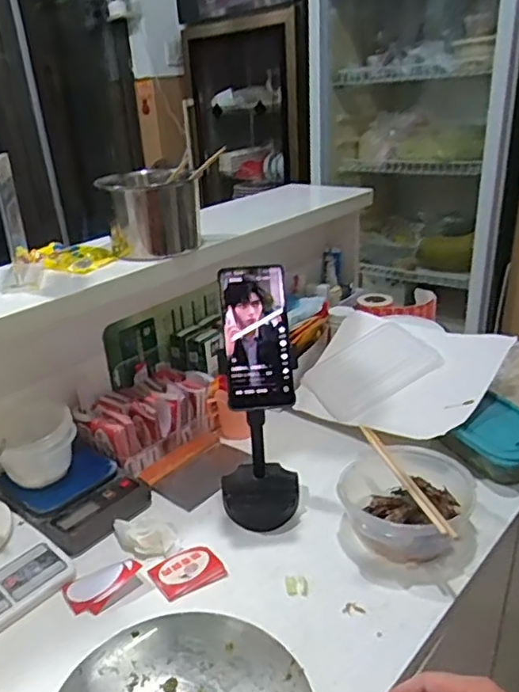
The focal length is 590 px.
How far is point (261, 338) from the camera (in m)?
0.652
